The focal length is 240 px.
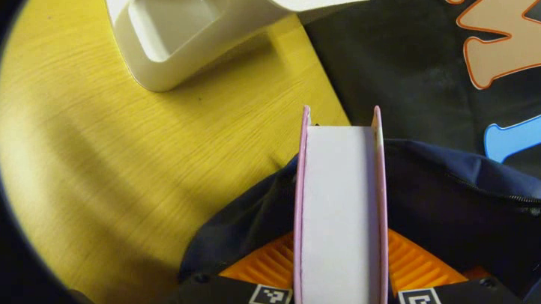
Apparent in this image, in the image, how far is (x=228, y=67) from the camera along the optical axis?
26.0 centimetres

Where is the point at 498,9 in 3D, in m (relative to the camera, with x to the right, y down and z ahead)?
(0.394, -0.304, 0.209)

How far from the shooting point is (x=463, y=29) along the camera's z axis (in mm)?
284

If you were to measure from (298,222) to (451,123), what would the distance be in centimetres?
51.7

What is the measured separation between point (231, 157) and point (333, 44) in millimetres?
378

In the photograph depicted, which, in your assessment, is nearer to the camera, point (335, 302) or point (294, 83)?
point (335, 302)

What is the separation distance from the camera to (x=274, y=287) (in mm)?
79

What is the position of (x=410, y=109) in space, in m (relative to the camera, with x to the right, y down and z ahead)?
(0.302, -0.104, 0.451)

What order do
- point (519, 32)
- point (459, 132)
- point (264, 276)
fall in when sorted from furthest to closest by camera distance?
1. point (459, 132)
2. point (519, 32)
3. point (264, 276)

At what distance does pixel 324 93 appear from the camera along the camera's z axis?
1.569 ft

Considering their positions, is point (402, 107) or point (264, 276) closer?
point (264, 276)

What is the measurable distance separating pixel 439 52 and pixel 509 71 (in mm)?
167

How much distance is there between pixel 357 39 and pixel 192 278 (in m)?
0.506

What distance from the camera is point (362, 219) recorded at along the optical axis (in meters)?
0.090

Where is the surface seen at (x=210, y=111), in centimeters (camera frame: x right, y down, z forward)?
(-6.1, -4.2, 22.9)

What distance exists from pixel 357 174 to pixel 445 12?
447mm

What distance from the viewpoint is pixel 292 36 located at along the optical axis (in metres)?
0.413

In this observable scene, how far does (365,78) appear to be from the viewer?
46.4 cm

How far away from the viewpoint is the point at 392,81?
43.5cm

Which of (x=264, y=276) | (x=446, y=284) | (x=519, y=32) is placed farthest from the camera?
(x=519, y=32)

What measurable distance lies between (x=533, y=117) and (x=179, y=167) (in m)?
0.667

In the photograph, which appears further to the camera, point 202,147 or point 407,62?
point 407,62

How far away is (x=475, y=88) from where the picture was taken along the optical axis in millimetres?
341
